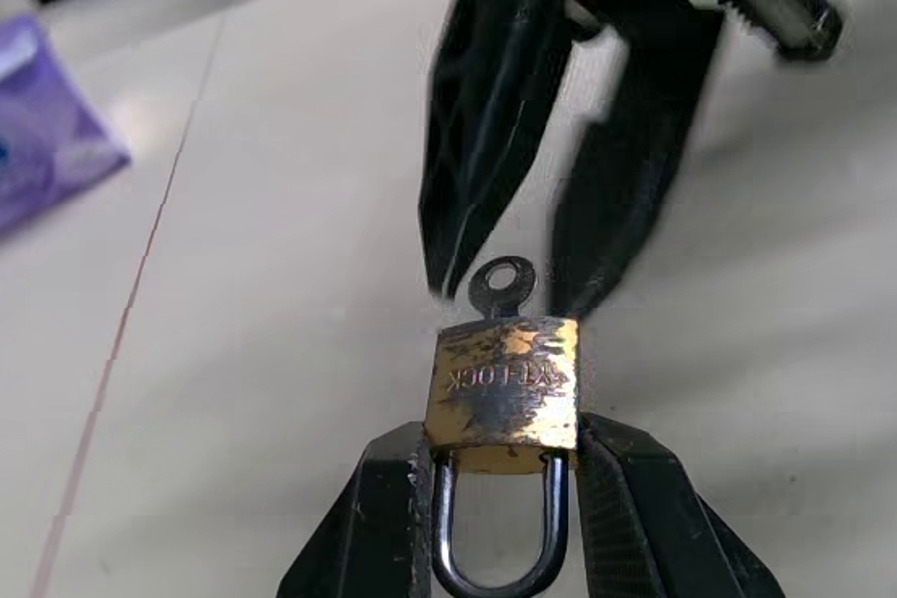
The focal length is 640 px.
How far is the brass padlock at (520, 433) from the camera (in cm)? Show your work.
Actual size ≈ 2.2 cm
Endpoints: (426, 433), (575, 433)
Size in pixels = 575 − 426 = 149 px
Distance from the camera = focal length × actual size ÷ size in pixels = 640 × 2.2 ÷ 149 = 9.4 cm
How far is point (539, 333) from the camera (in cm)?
9.8
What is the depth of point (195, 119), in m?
0.37
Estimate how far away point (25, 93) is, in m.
0.31
